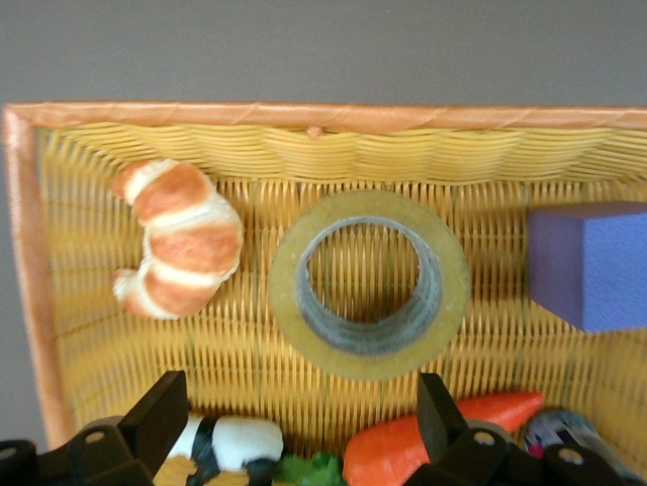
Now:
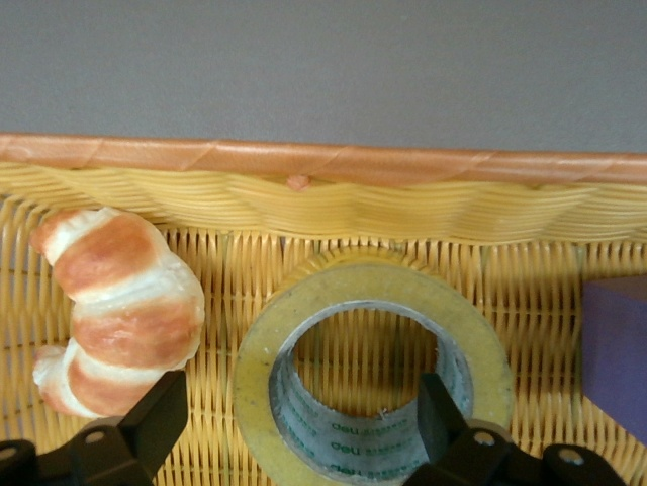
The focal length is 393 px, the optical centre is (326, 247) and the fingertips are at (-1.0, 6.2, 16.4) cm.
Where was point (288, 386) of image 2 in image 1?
[306, 293]
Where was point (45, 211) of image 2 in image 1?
[120, 163]
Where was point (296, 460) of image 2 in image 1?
[315, 337]
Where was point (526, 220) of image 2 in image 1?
[480, 161]
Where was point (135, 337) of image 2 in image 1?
[197, 249]
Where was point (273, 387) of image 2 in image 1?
[297, 282]
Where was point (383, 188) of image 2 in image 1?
[375, 135]
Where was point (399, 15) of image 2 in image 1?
[385, 9]
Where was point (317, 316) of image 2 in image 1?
[329, 229]
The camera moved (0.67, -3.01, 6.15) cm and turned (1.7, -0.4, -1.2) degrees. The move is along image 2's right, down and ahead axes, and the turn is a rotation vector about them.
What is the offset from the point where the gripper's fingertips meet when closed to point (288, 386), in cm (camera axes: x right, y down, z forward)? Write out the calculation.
In image 1: (306, 293)
Lens distortion: small
With the camera's turn undone = (306, 293) rotated by (-1.7, 0.4, 1.2) degrees = (308, 304)
Shift in y = 304 - 386 = -82 px
Pixels from centre = 304 - 247 = 57 px
Depth = (focal length * move down - pixels from centre * move ahead) / shift = (393 * (-3.01) - 57 * 6.15) / (-82) = (-1182.93 - 350.55) / (-82) = -1533.48 / (-82) = 18.7 cm
Right of the camera = (x - centre x) * depth / focal length = (288 - 326) * 18.7 / 393 = -1.8 cm
Down from the camera = (y - centre y) * depth / focal length = (386 - 247) * 18.7 / 393 = 6.6 cm
Offset = (right, down, depth) - fingertips = (-1.8, 6.6, 18.7) - (-1.0, 6.2, 16.4) = (-0.8, 0.4, 2.3) cm
Between the fingers? no
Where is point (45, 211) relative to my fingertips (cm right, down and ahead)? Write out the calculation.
In image 1: (120, 163)
Lens distortion: small
With the camera's turn undone = (120, 163) rotated by (-1.7, 0.4, 1.2) degrees = (126, 171)
Shift in x = 126 - 45 = 81 px
Pixels from centre = 126 - 326 = -200 px
Depth = (focal length * move right - pixels from centre * move ahead) / shift = (393 * 0.67 - (-200) * 6.15) / 81 = (263.31 - (-1230)) / 81 = 1493.31 / 81 = 18.4 cm
Right of the camera = (x - centre x) * depth / focal length = (45 - 326) * 18.4 / 393 = -13.2 cm
Down from the camera = (y - centre y) * depth / focal length = (211 - 247) * 18.4 / 393 = -1.7 cm
Offset = (right, down, depth) - fingertips = (-13.2, -1.7, 18.4) - (-1.0, 6.2, 16.4) = (-12.2, -7.9, 2.0) cm
Between the fingers? no
